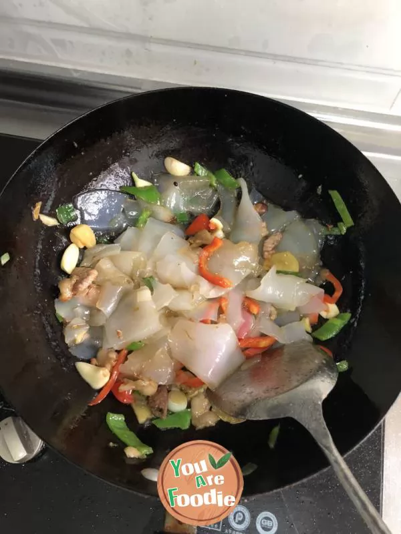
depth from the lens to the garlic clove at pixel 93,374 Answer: Its depth is about 502 millimeters.
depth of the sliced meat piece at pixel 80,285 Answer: Its depth is about 511 millimeters.
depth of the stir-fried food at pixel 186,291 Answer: Its depth is about 518 millimeters.
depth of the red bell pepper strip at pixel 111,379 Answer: Its depth is about 507 millimeters.
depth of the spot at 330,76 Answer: Its depth is about 571 millimeters.
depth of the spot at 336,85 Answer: Its depth is about 580 millimeters.
